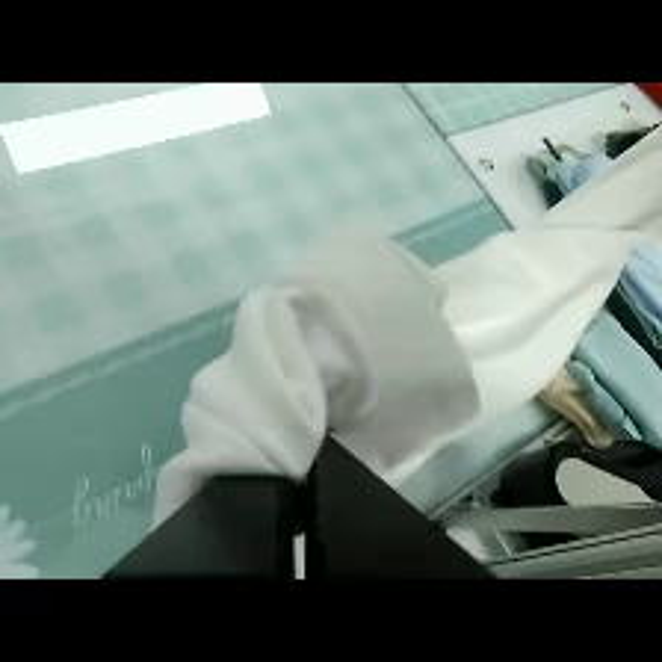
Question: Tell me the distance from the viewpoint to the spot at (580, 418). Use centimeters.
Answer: 86.4 cm

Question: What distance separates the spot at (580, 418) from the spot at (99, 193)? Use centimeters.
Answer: 62.2 cm

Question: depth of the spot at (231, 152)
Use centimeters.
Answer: 87.3 cm

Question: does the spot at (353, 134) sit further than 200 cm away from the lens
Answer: no

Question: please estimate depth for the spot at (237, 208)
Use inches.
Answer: 33.0 in

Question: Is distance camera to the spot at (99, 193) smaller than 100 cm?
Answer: yes

